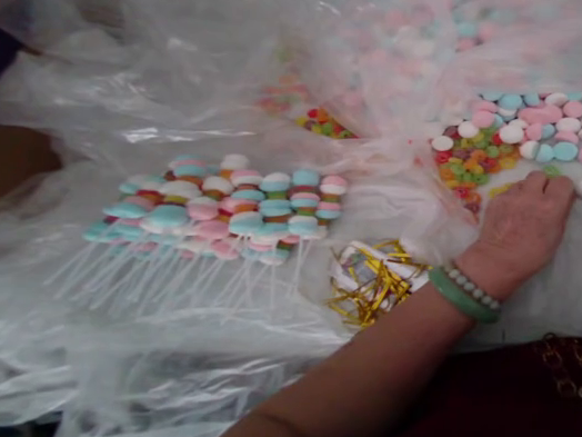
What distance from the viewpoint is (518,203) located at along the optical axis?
0.870 feet

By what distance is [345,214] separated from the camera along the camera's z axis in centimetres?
43.0

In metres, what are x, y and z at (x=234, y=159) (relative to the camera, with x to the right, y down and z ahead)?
(-0.061, -0.088, 0.465)

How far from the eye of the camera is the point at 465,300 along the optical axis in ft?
0.901

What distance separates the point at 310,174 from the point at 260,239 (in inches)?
3.93

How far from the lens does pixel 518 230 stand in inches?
10.49

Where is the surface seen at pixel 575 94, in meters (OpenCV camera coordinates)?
(0.277, -0.165, 0.281)

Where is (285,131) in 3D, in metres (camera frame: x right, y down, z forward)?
(-0.013, -0.127, 0.436)

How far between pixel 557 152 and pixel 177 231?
393mm

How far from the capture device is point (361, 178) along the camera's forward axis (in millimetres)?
419

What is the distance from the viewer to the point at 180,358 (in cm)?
45.9

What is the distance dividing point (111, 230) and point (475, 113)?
404 millimetres

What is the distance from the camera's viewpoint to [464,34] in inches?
11.27

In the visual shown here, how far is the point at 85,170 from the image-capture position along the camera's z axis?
543 millimetres

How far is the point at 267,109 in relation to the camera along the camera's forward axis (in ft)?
1.680
